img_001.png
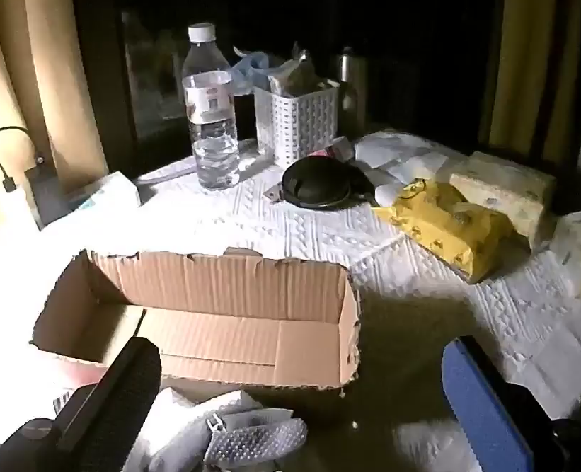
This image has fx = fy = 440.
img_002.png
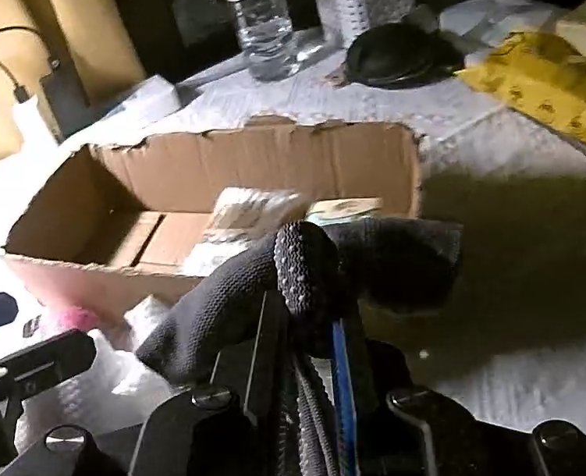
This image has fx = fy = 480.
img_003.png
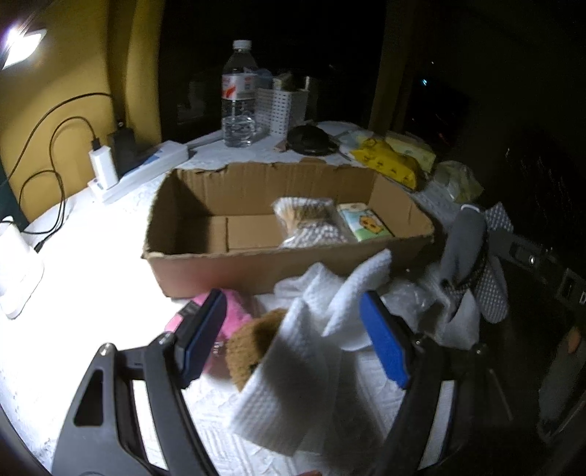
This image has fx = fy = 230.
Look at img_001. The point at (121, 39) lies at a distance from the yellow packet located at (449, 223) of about 49 cm.
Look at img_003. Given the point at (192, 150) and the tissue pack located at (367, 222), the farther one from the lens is the point at (192, 150).
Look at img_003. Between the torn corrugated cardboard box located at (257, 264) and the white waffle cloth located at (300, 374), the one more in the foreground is the white waffle cloth.
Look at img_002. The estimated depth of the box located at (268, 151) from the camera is 32 cm.
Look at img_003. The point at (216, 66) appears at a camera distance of 40 cm.
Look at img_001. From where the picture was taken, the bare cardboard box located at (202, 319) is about 41 cm away.
